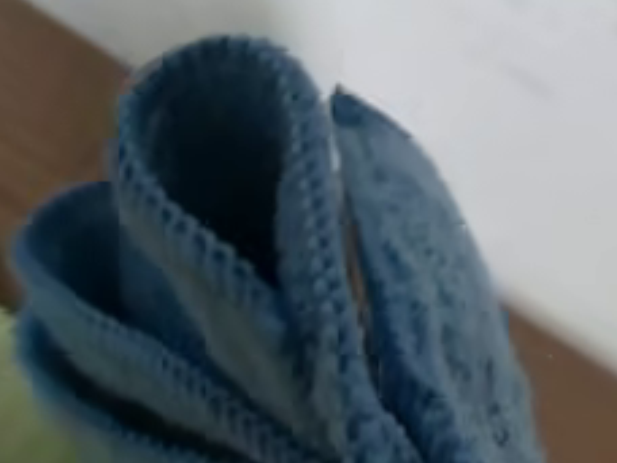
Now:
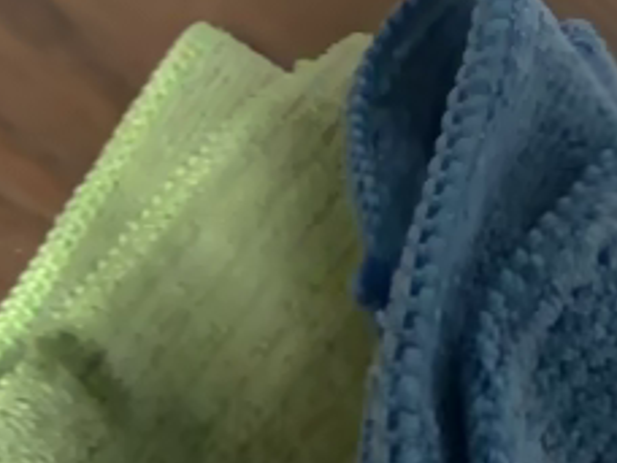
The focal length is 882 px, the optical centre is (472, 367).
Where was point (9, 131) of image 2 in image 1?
out of view
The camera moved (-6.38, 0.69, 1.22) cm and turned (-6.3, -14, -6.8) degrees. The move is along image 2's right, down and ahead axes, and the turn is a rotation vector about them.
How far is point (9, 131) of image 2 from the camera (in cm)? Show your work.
Same point in image 1: out of view, so can't triangulate
Depth by eye ≈ 16.6 cm
